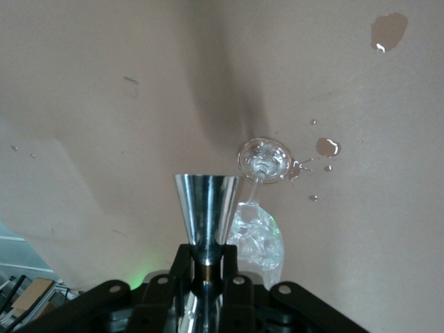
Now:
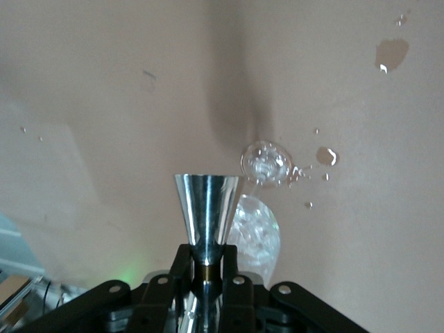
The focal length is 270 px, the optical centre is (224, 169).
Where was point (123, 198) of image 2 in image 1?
[125, 206]
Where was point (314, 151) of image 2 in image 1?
[314, 143]
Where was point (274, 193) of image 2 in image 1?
[276, 189]
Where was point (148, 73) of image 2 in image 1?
[130, 78]
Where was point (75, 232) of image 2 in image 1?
[84, 242]
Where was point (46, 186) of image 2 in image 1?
[48, 200]
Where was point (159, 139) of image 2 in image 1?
[152, 145]
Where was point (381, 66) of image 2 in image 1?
[378, 45]
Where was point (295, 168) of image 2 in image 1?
[296, 162]
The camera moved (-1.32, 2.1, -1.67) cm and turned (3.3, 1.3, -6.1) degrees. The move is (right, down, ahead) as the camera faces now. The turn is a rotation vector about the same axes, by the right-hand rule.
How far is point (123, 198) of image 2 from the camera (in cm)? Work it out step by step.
In image 1: (125, 206)
Lens distortion: small
With the camera's turn undone = (125, 206) rotated by (-3.3, -1.3, 6.1) degrees = (113, 211)
Shift in y = 211 - 198 = 13 px
Pixels from centre = 211 - 169 = 42 px
Depth = (focal length * move down - pixels from centre * move ahead) / shift = (270 * 2.1 - 42 * (-1.67)) / 13 = (567 - (-70.14)) / 13 = 637.14 / 13 = 49.0 cm
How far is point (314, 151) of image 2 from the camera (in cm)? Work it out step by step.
In image 1: (314, 143)
Lens distortion: small
With the camera's turn undone = (314, 143) rotated by (-3.3, -1.3, 6.1) degrees = (308, 168)
Shift in y = 168 - 151 = 17 px
Pixels from centre = 168 - 169 = -1 px
Depth = (focal length * move down - pixels from centre * move ahead) / shift = (270 * 2.1 - (-1) * (-1.67)) / 17 = (567 - 1.67) / 17 = 565.33 / 17 = 33.3 cm
